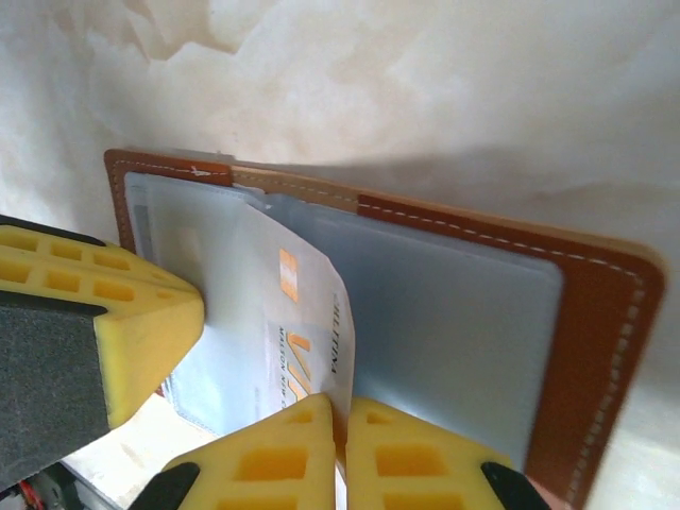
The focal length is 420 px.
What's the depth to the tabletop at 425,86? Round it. 3 inches
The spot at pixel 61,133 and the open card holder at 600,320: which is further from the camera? the spot at pixel 61,133
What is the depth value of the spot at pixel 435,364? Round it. 4 inches
